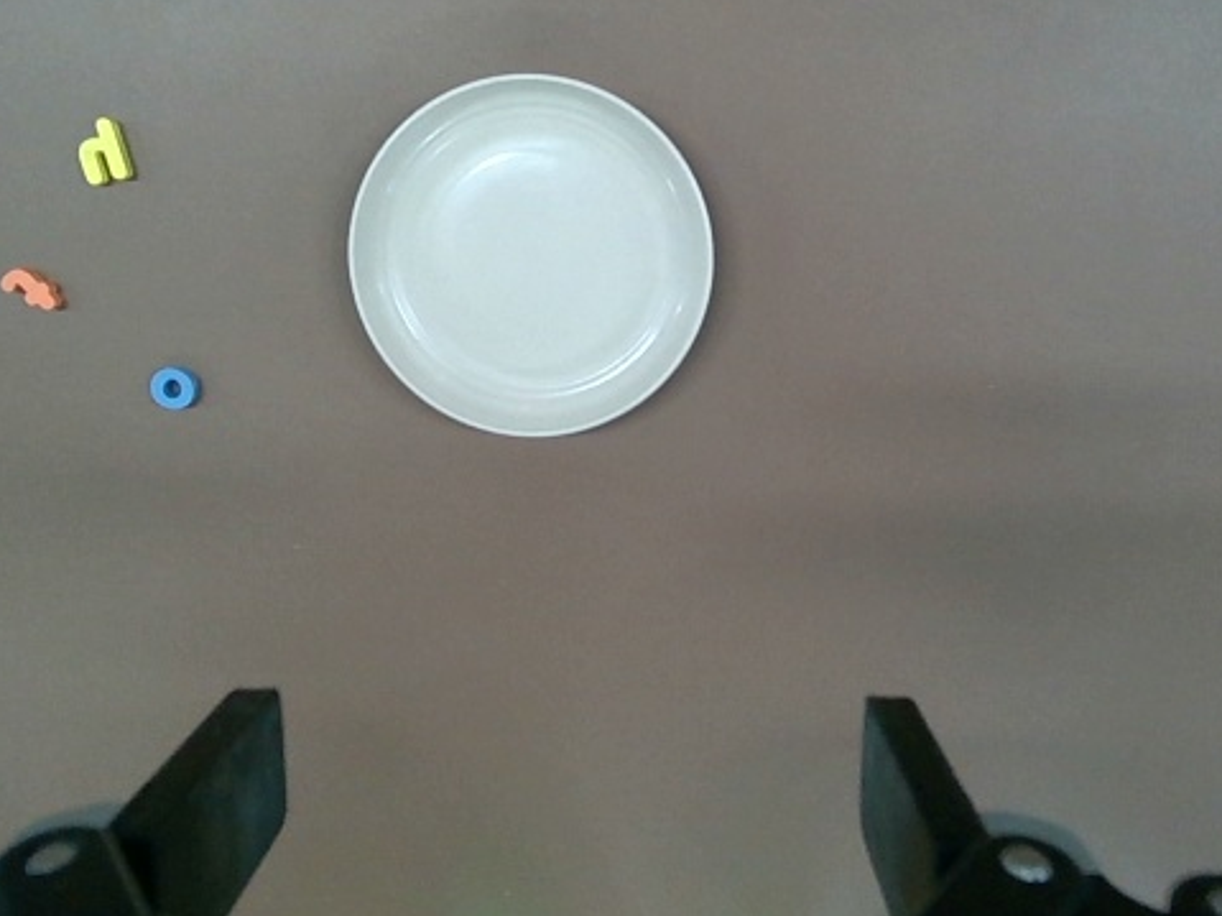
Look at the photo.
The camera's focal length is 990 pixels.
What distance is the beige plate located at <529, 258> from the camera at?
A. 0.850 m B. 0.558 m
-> B
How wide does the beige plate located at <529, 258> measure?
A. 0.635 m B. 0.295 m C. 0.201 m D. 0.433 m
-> C
